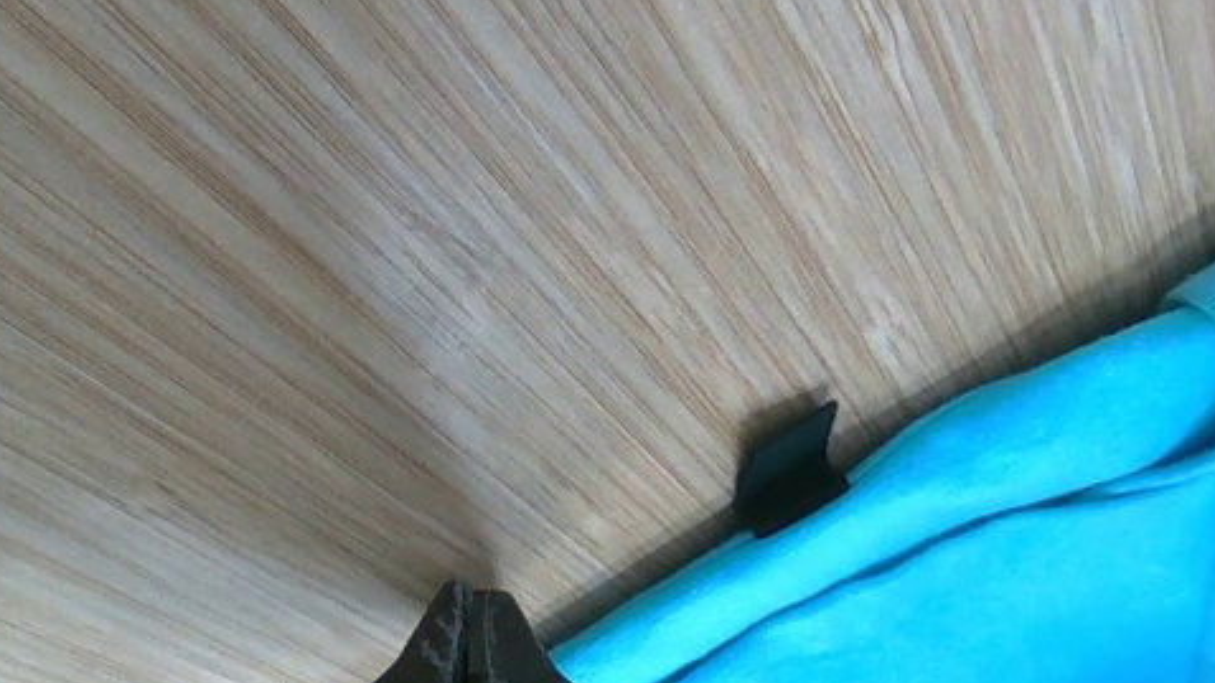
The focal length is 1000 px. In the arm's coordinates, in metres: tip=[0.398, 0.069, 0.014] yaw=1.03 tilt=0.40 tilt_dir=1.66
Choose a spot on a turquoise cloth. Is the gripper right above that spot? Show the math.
Turquoise cloth: pixel (1061, 564)
Going straight down, the gripper lands at: (468, 594)
Gap right in the picture: about 0.112 m
Gap up in the picture: about -0.018 m (measured in the arm's xy plane; from this camera angle, the point appears above the landing spot)
Picture right, in the arm's axes = (cos(yaw), sin(yaw)) = (cos(1.03), sin(1.03)) = (0.515, 0.857)
Picture up, in the arm's axes = (-sin(yaw), cos(yaw)) = (-0.857, 0.515)
Move = gap right * picture right + gap up * picture up = 0.112 * (0.515, 0.857) + (-0.018) * (-0.857, 0.515) = (0.073, 0.087) m
Goal = tip + move = (0.398, 0.069) + (0.073, 0.087) = (0.471, 0.156) m
Length of the move = sqrt(0.073^2 + 0.087^2) = 0.114 m
Lined up (within 0.02 m)? 0.114 >= 0.02, so no
